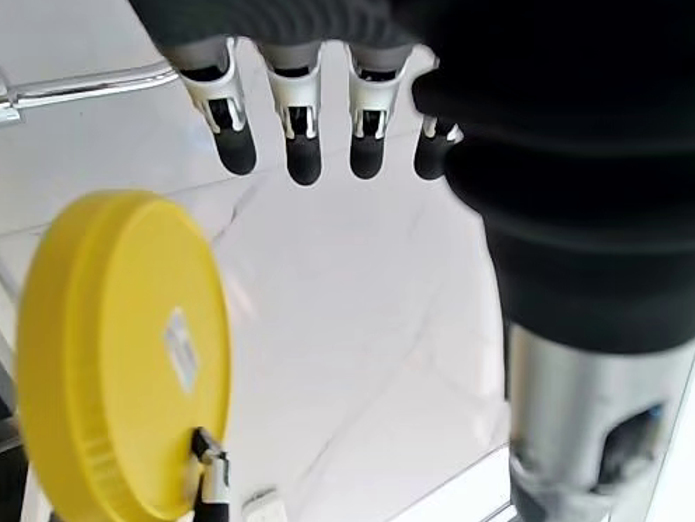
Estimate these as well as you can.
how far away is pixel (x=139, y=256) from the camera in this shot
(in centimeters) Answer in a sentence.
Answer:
The range from the camera to pixel (x=139, y=256) is 26.5 centimeters.
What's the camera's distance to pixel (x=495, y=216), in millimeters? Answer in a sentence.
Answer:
Measured from the camera, pixel (x=495, y=216) is 61 millimeters away.
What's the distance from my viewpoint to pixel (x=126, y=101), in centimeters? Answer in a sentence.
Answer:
The z-distance from the camera to pixel (x=126, y=101) is 49.0 centimeters.
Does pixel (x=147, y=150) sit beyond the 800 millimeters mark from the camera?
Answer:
nope
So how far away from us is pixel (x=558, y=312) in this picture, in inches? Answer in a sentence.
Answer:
The distance between the lens and pixel (x=558, y=312) is 2.5 inches.
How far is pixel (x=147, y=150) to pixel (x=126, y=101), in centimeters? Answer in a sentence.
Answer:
The segment joining pixel (x=147, y=150) and pixel (x=126, y=101) has a length of 5.5 centimeters.
